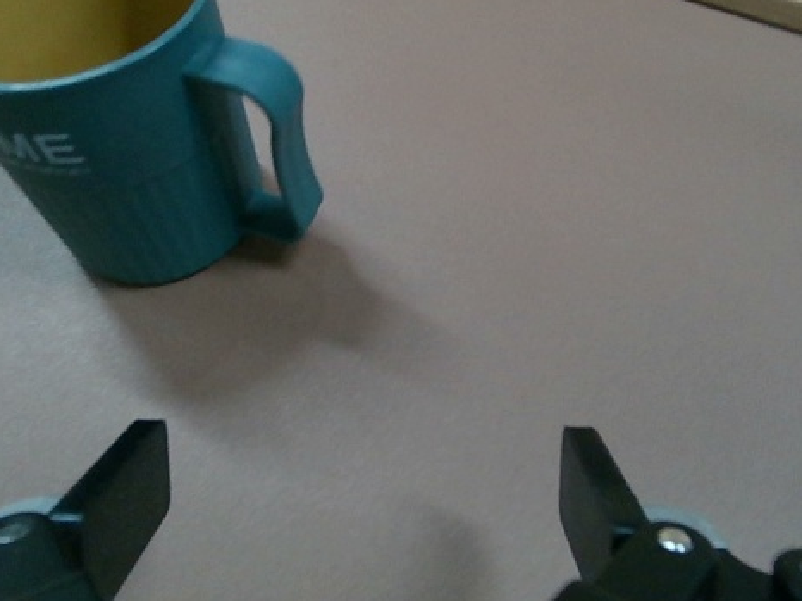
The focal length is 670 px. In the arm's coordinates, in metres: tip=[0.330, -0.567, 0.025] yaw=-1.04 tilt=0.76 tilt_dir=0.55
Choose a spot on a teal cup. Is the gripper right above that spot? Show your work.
Teal cup: at (71, 38)
Going straight down, the gripper lands at: (375, 500)
Gap right in the image: about -0.106 m
Gap up in the image: about 0.139 m
Image right, in the arm's axes = (cos(yaw), sin(yaw)) = (cos(-1.04), sin(-1.04)) = (0.506, -0.862)
Image up, in the arm's axes = (-sin(yaw), cos(yaw)) = (0.862, 0.506)
Move = gap right * image right + gap up * image up = -0.106 * (0.506, -0.862) + 0.139 * (0.862, 0.506) = (0.066, 0.162) m
Goal = tip + move = (0.330, -0.567) + (0.066, 0.162) = (0.396, -0.405) m
Distance to move = sqrt(0.066^2 + 0.162^2) = 0.175 m
Lined up (within 0.02 m)? 0.175 >= 0.02, so no
